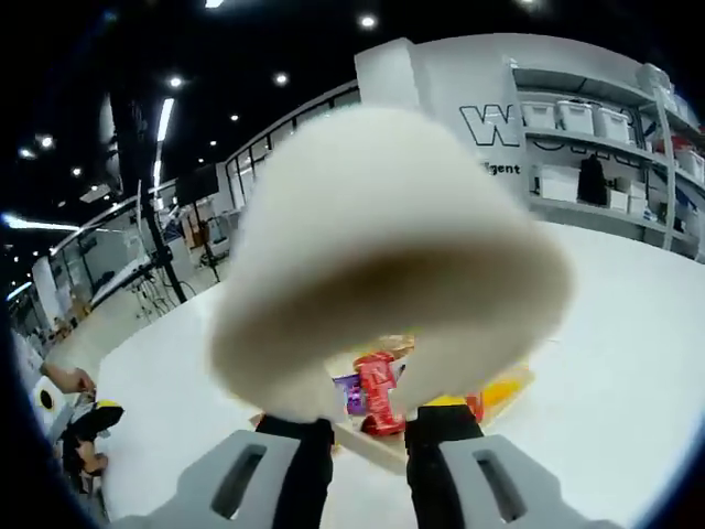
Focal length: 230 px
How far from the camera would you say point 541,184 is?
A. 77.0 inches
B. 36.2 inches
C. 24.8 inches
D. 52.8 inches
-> D. 52.8 inches
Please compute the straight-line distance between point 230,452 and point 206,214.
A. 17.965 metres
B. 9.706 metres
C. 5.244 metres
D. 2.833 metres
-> C. 5.244 metres
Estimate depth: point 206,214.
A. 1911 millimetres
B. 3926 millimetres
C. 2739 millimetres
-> B. 3926 millimetres
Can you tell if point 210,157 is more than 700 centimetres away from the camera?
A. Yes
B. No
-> B. No
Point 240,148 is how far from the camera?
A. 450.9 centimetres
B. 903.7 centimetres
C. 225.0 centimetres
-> A. 450.9 centimetres
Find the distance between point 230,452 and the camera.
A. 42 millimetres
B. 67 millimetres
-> A. 42 millimetres
